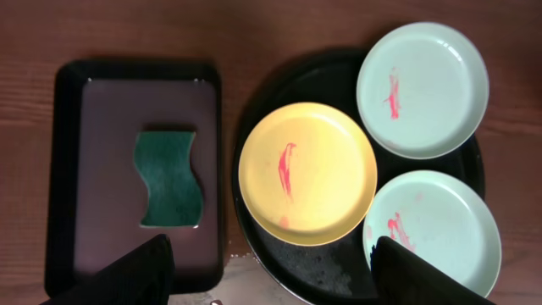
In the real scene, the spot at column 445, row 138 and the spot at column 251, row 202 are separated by 0.29 m, point to point.
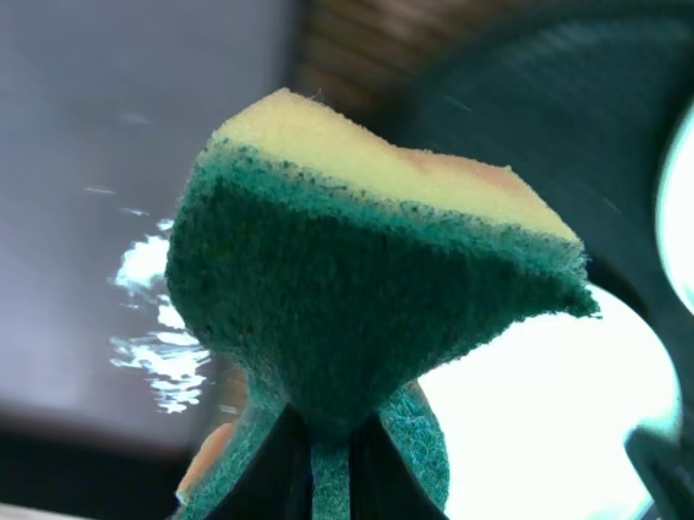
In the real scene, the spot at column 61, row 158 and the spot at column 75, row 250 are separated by 0.04 m, point to point.
